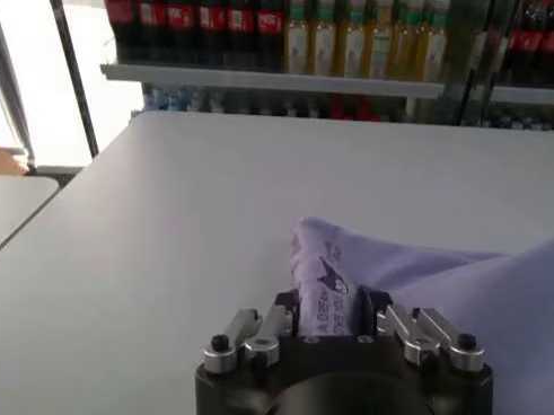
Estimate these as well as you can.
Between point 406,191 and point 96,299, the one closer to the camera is point 96,299.
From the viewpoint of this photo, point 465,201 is 29.7 centimeters away.
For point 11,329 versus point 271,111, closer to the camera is point 11,329.
